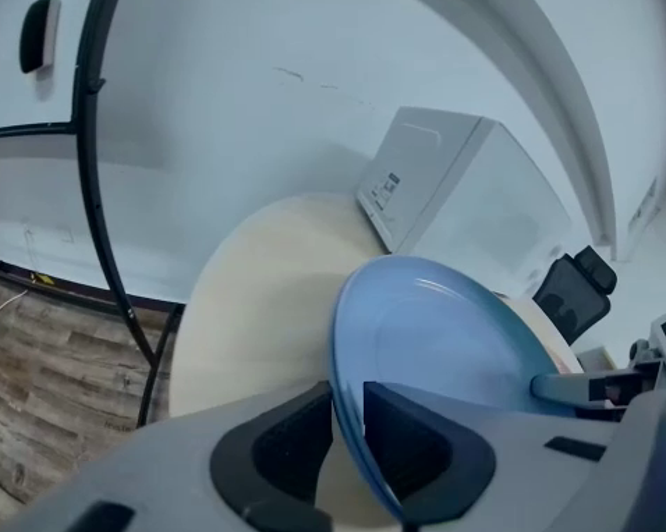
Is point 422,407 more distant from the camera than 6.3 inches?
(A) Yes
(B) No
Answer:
(B) No
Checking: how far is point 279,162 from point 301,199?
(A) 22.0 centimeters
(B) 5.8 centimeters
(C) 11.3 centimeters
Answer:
(A) 22.0 centimeters
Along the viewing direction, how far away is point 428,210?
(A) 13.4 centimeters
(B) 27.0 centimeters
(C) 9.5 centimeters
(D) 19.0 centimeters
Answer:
(B) 27.0 centimeters
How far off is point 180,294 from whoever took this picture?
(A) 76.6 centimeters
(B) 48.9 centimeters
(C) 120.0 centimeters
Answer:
(A) 76.6 centimeters
